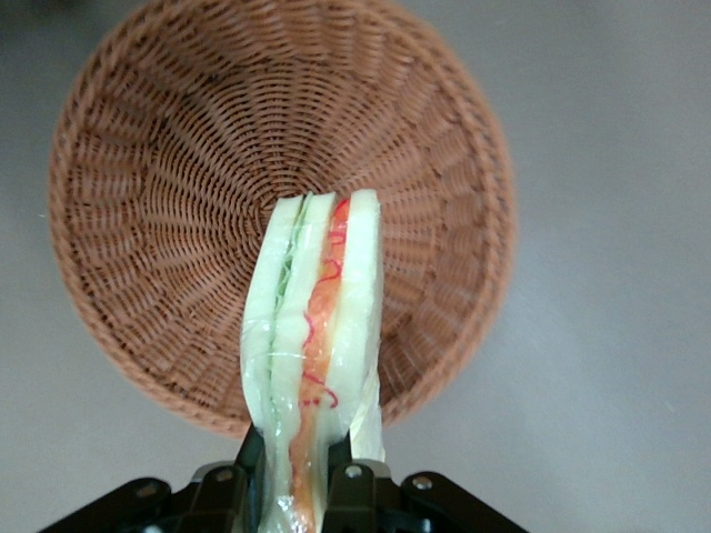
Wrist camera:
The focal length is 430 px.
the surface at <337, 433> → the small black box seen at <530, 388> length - Not in the image
pixel of the sandwich - <316, 332>
basket pixel - <144, 168>
